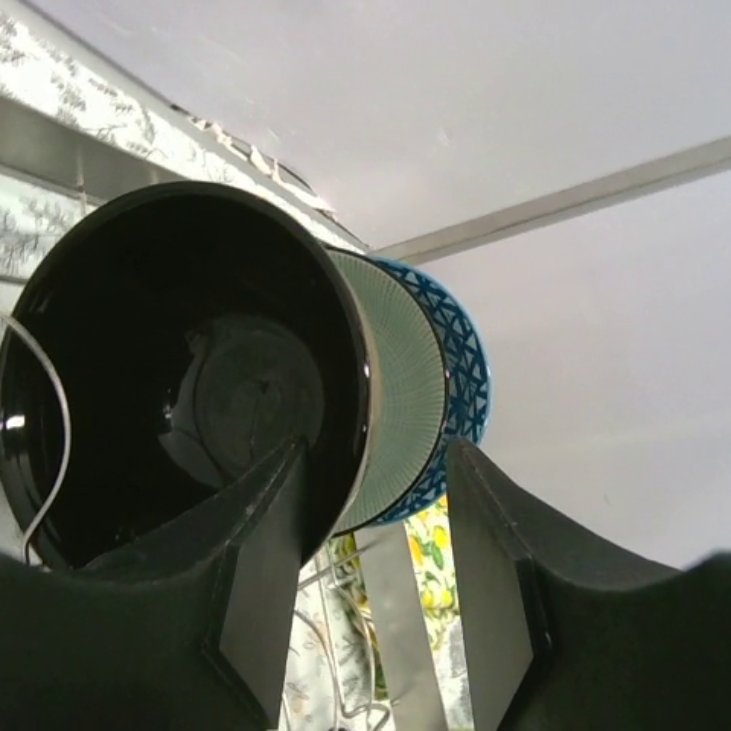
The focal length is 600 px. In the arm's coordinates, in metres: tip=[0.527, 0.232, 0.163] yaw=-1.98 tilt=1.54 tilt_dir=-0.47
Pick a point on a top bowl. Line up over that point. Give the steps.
Top bowl: at (195, 323)
Going straight down, the gripper lands at: (343, 458)
Gap right in the picture ≈ -0.019 m
Gap up in the picture ≈ 0.049 m
Picture right, in the arm's axes = (cos(yaw), sin(yaw)) = (cos(-1.98), sin(-1.98)) = (-0.398, -0.917)
Picture up, in the arm's axes = (-sin(yaw), cos(yaw)) = (0.917, -0.398)
Move = gap right × picture right + gap up × picture up = -0.019 × (-0.398, -0.917) + 0.049 × (0.917, -0.398) = (0.052, -0.002) m
Goal = tip + move = (0.527, 0.232) + (0.052, -0.002) = (0.579, 0.230) m
Length of the move = √(0.052² + (-0.002)²) = 0.052 m
Lined up already (within 0.02 m)? 0.052 ≥ 0.02, so no
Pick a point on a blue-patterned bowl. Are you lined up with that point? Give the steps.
Blue-patterned bowl: at (469, 384)
Going straight down, the gripper lands at: (343, 458)
Gap right in the picture ≈ 0.083 m
Gap up in the picture ≈ 0.072 m
Picture right, in the arm's axes = (cos(yaw), sin(yaw)) = (cos(-1.98), sin(-1.98)) = (-0.398, -0.917)
Picture up, in the arm's axes = (-sin(yaw), cos(yaw)) = (0.917, -0.398)
Move = gap right × picture right + gap up × picture up = 0.083 × (-0.398, -0.917) + 0.072 × (0.917, -0.398) = (0.033, -0.105) m
Goal = tip + move = (0.527, 0.232) + (0.033, -0.105) = (0.560, 0.127) m
Length of the move = √(0.033² + (-0.105)²) = 0.110 m
Lined up (within 0.02 m)? 0.110 ≥ 0.02, so no
